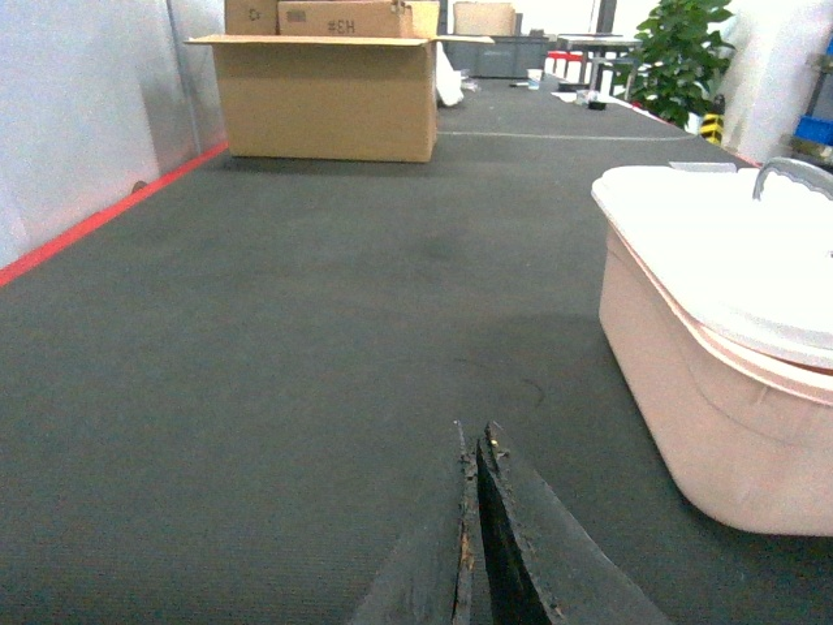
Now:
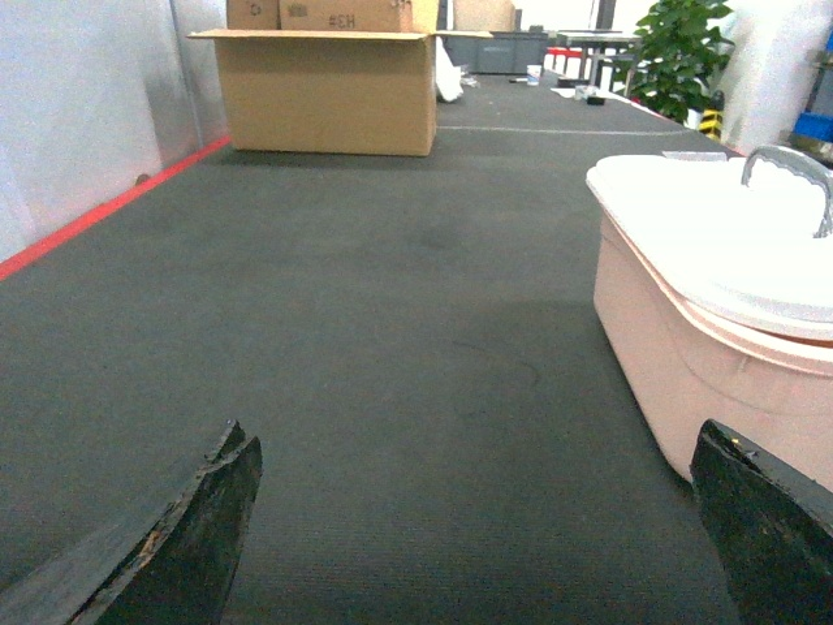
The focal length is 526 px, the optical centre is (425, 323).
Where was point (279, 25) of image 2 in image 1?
[277, 30]
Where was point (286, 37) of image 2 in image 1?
[285, 42]
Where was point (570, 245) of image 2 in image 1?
[574, 255]
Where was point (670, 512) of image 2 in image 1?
[683, 543]
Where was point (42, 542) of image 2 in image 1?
[23, 577]
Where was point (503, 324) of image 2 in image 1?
[505, 340]
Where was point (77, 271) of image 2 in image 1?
[70, 283]
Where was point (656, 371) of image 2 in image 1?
[667, 394]
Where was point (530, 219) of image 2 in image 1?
[532, 228]
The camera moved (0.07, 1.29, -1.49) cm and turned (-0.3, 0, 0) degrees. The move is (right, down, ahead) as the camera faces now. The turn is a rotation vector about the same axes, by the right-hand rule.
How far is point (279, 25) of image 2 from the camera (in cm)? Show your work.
Same point in image 1: (277, 30)
Lens distortion: small
Corrected for the turn = (277, 30) rotated by (0.3, 0, 0) degrees = (277, 26)
Parallax in x = 277 - 279 = -2 px, too small to triangulate
Depth ≈ 111.3 cm
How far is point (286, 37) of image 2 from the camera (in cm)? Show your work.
Same point in image 1: (285, 42)
Lens distortion: small
Corrected for the turn = (285, 42) rotated by (0.3, 0, 0) degrees = (285, 38)
Parallax in x = 285 - 286 = -1 px, too small to triangulate
Depth ≈ 100.1 cm
